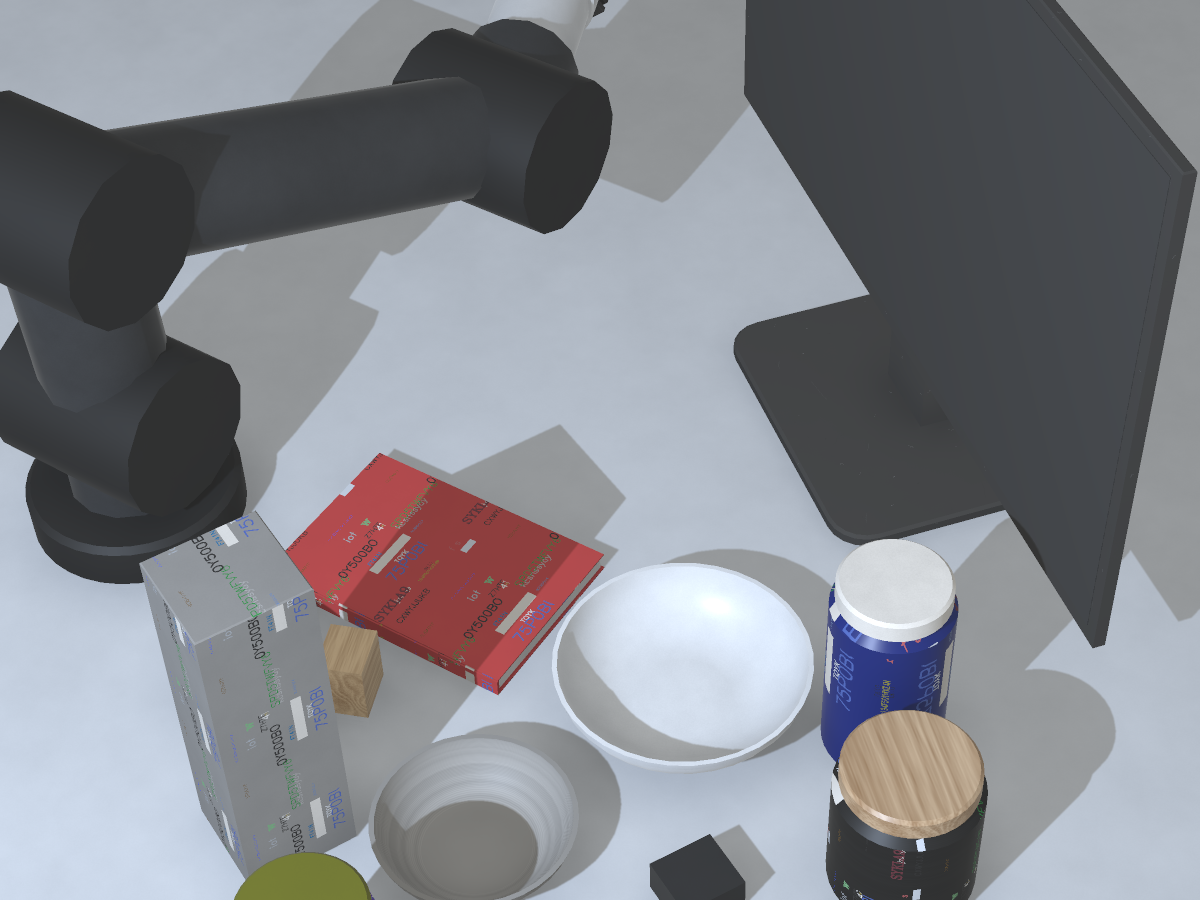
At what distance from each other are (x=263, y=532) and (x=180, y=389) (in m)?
0.231

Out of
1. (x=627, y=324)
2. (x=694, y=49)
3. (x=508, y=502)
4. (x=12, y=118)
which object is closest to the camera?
(x=12, y=118)

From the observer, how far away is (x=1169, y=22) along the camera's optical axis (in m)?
1.909

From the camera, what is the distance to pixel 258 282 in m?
1.714

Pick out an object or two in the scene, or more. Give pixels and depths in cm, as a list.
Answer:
- jar (887, 636): 128.8 cm

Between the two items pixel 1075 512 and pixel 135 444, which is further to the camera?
pixel 135 444

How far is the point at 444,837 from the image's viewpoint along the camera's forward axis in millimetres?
1359

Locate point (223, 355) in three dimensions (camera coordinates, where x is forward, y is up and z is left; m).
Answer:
(1.659, 0.067, 0.267)

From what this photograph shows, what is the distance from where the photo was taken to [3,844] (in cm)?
136.9

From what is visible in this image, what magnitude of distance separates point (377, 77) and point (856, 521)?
24.17 inches

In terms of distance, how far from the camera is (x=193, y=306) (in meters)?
1.697

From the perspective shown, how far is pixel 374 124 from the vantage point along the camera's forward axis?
4.832ft

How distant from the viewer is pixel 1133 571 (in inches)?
58.77

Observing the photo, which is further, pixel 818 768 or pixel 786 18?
pixel 786 18

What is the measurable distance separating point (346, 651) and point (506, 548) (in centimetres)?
14.4

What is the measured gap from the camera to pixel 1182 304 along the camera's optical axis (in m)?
1.669

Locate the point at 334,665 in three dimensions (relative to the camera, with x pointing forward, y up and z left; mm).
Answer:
(1403, -129, 159)

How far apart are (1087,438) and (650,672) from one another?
0.316m
